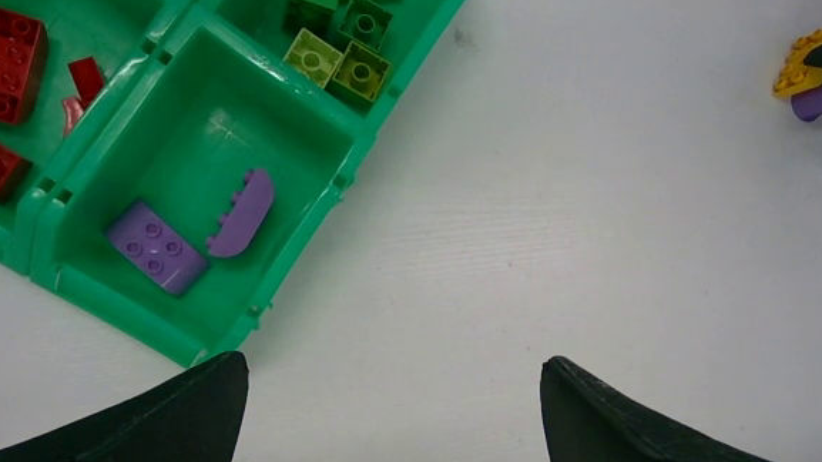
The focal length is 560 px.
[request] Would a gripper nudging the green tray at [203, 104] straight to the image's closest side edge push it right or left?
[reply] left
[request] With pixel columns counted from the left edge, is the centre column minus the purple lego at [141, 237]'s column positive or negative?
[reply] positive
[request] If the gripper's shell got scuffed by the purple lego at [141, 237], which side, left or right in the camera's view, would the scuff most likely be on?
[reply] left
